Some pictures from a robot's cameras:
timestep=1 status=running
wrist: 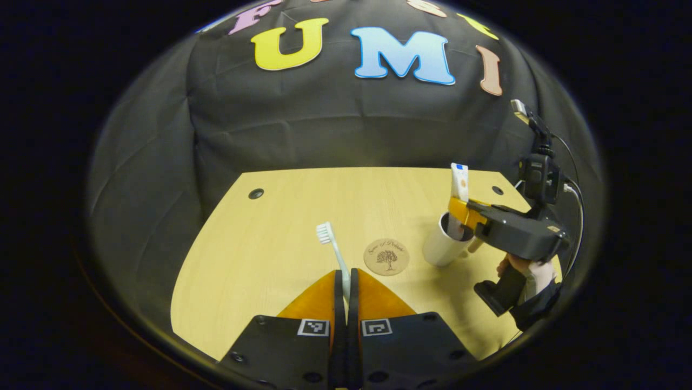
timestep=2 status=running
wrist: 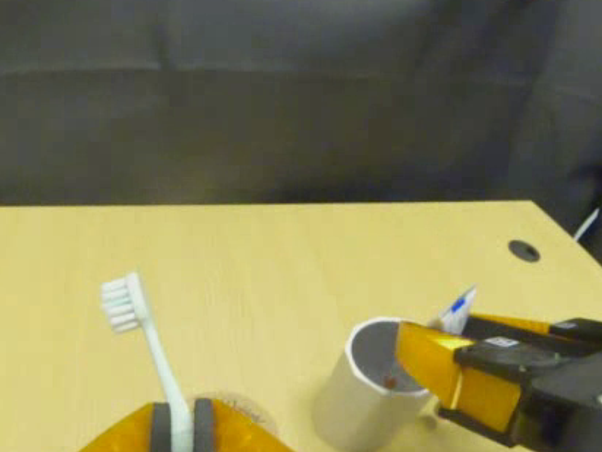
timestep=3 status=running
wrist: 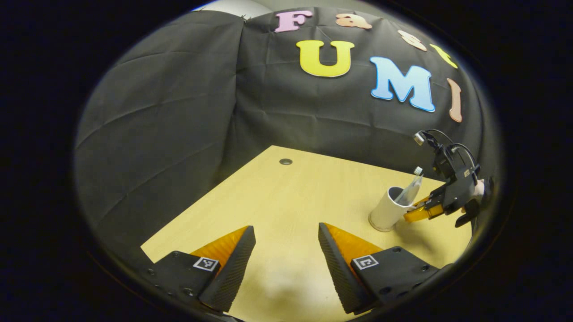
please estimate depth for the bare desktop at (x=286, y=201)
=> It's 40 cm away.
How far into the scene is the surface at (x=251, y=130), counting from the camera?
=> Close to 100 cm.
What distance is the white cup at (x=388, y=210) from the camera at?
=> About 27 cm.
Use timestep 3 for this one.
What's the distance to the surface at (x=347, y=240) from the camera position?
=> It's roughly 10 cm from the lens.
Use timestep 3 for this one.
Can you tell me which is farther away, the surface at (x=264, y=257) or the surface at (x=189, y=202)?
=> The surface at (x=189, y=202), it's more distant.
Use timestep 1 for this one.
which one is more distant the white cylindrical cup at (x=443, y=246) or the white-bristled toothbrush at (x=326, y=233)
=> The more distant is the white cylindrical cup.
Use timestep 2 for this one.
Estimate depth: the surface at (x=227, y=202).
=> I'd estimate 85 cm.
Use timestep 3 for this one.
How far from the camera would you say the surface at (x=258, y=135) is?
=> It's about 100 cm away.
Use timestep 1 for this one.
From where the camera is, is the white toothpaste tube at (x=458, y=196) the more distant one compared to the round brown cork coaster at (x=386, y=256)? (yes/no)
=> No.
